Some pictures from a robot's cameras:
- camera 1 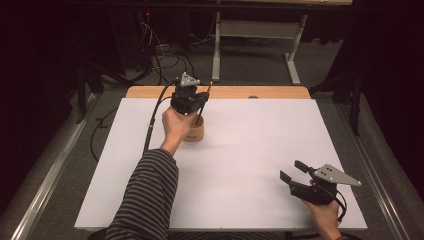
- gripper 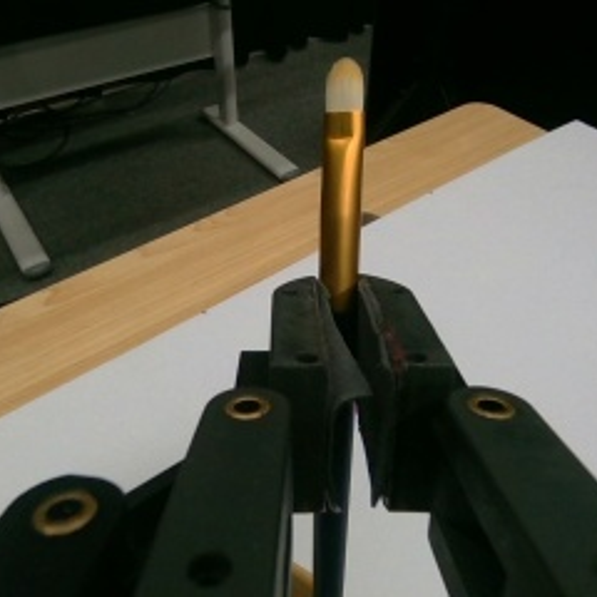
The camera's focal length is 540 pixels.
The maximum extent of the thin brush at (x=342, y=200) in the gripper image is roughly 5 centimeters.
